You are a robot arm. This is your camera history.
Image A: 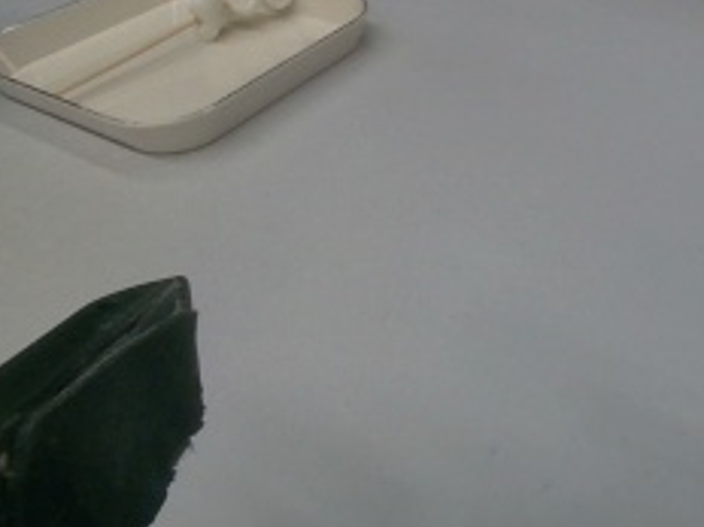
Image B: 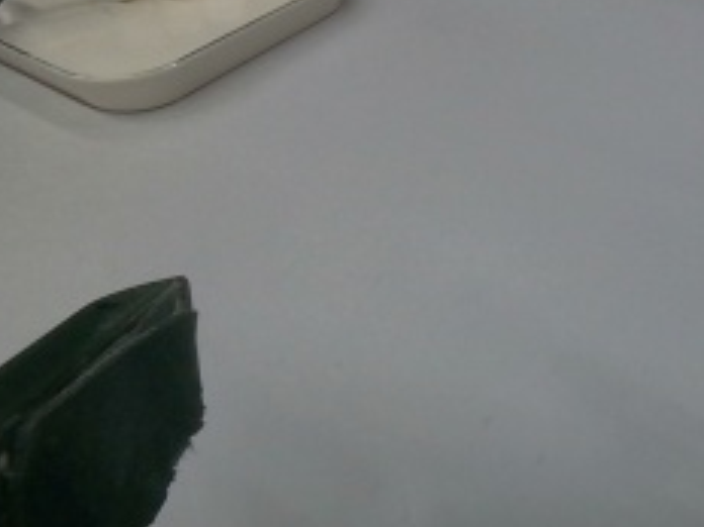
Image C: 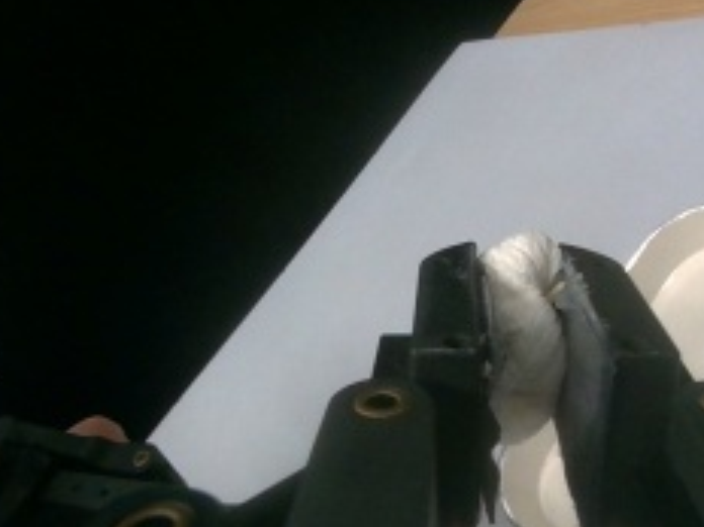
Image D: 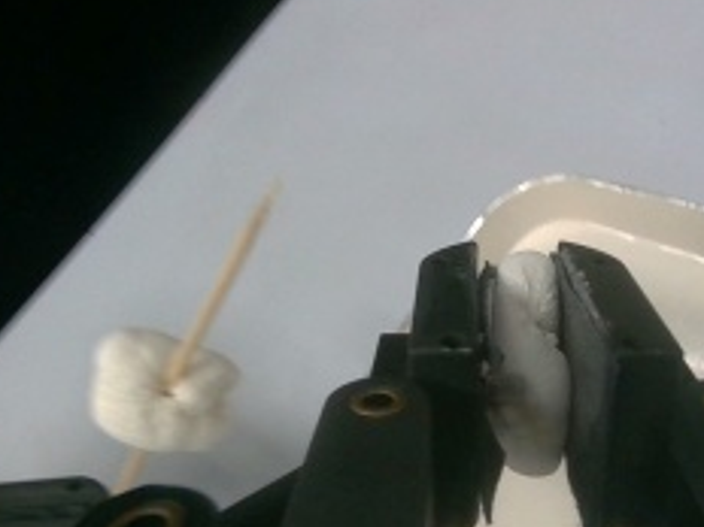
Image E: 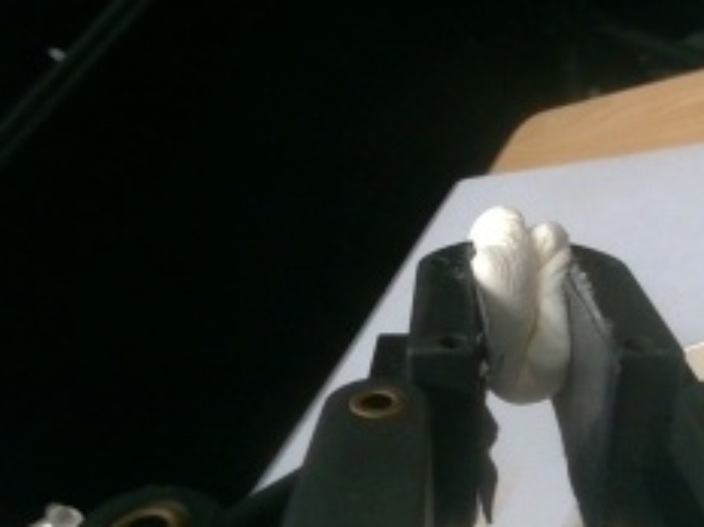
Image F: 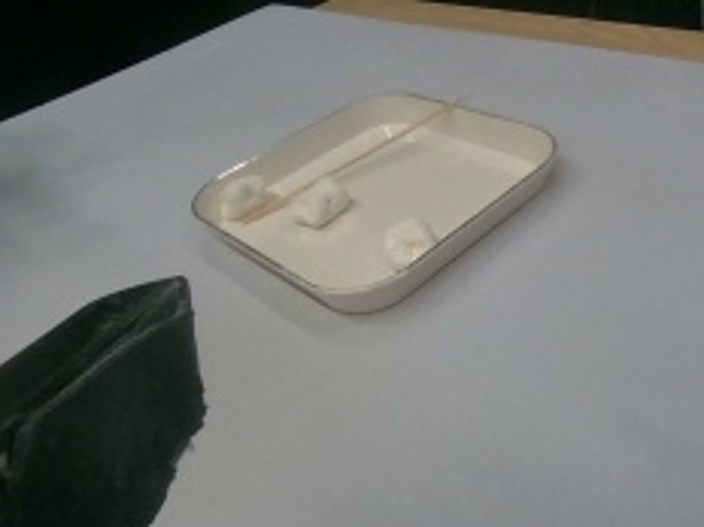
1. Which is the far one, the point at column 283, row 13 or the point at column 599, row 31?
point at column 283, row 13
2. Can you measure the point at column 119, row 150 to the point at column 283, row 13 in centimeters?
27.3
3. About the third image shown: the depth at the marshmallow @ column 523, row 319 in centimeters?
9.5
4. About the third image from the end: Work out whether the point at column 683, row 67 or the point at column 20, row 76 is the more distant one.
point at column 20, row 76
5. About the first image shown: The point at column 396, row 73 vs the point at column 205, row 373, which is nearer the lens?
point at column 205, row 373
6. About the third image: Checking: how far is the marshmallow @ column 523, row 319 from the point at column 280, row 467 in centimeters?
31.8
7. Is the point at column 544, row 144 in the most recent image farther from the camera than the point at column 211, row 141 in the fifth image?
No
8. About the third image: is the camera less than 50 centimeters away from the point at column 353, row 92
No
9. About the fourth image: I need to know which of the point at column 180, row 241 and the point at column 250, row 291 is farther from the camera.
point at column 180, row 241
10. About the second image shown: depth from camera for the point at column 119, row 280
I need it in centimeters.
20.7
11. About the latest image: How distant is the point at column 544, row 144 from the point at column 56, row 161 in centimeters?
34.9
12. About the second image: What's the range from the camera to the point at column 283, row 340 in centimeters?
18.6
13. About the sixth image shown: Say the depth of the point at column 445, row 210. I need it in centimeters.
32.4
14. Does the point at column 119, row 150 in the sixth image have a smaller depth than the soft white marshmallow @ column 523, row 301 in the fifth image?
No
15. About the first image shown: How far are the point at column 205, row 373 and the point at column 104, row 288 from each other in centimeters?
5.5
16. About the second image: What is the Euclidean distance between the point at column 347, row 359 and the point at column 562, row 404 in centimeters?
5.8
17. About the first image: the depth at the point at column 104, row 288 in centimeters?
23.1
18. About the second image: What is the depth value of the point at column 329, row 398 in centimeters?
17.2
